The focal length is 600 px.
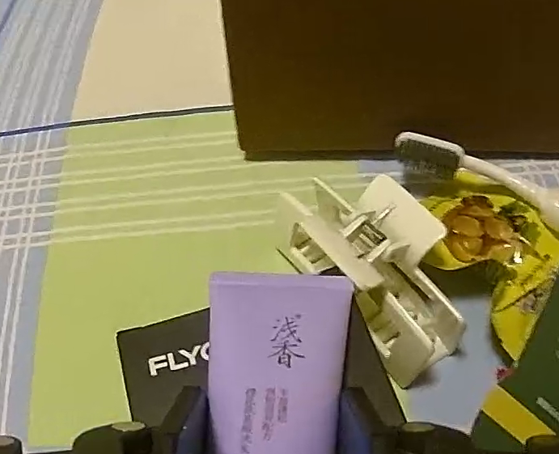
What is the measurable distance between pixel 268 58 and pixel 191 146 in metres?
0.076

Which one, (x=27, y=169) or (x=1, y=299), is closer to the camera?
(x=1, y=299)

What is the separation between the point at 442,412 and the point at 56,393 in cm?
15.3

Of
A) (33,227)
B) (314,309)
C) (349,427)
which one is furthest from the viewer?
(33,227)

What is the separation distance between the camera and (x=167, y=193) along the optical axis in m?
0.283

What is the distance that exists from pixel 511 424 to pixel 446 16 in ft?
0.500

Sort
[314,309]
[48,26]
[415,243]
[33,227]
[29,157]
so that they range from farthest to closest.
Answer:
[48,26]
[29,157]
[33,227]
[415,243]
[314,309]

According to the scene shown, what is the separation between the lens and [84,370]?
231 millimetres

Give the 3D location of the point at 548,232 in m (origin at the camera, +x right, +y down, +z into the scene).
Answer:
(0.121, 0.002, 0.253)

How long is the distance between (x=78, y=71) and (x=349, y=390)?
273mm

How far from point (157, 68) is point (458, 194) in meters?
0.182

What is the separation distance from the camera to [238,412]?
142 millimetres

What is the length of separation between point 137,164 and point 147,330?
0.125 metres

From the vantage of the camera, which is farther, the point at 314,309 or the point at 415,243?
the point at 415,243

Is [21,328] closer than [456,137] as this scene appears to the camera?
Yes

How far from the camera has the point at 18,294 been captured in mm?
253

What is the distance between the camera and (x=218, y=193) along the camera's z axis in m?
0.283

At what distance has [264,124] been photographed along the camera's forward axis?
0.898 ft

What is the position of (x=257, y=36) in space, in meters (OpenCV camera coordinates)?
(-0.009, -0.076, 0.232)

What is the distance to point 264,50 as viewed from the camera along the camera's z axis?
0.238 m

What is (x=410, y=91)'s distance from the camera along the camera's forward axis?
0.835ft

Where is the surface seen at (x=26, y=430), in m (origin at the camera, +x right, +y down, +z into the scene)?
(-0.101, 0.080, 0.215)

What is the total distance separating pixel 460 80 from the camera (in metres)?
0.248
